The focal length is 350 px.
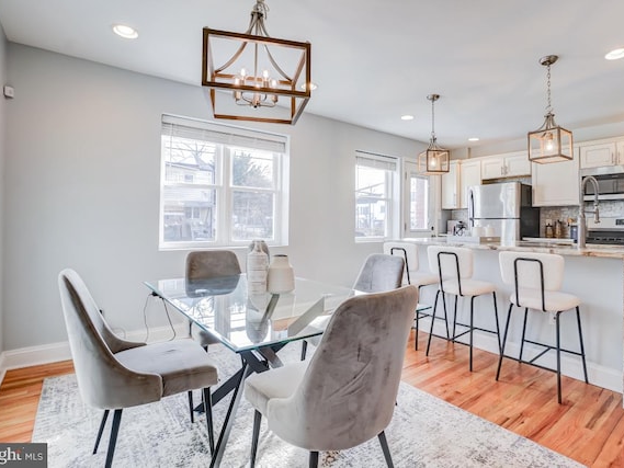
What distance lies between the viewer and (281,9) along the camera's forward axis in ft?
7.19

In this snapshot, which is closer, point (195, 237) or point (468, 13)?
point (468, 13)

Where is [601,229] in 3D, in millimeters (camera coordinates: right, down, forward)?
(3764, -58, 4399)

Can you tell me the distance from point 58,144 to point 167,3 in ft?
4.88

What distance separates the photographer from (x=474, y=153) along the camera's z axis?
5.86 metres

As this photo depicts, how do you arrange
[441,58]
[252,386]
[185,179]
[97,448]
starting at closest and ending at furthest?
[252,386] → [97,448] → [441,58] → [185,179]

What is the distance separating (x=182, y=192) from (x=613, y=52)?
3.85 metres

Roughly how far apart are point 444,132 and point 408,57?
2477mm

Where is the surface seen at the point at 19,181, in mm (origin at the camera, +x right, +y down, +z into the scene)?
(-2226, -401, 2722)

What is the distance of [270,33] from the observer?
8.16 feet

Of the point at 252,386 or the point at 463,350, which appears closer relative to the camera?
the point at 252,386

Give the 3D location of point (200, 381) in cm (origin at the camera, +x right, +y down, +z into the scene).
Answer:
(-50, 67, 158)

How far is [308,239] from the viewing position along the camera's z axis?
4230 mm

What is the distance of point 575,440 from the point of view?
71.0 inches

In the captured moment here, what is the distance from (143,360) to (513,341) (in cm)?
280

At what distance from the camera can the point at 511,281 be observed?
2.45 m

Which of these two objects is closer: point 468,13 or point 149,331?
point 468,13

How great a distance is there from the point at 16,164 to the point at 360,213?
369cm

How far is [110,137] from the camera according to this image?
304cm

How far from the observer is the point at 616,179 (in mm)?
4081

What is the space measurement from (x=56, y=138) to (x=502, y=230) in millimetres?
5287

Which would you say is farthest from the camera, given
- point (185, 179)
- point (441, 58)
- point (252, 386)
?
point (185, 179)

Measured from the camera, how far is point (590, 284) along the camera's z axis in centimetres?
246
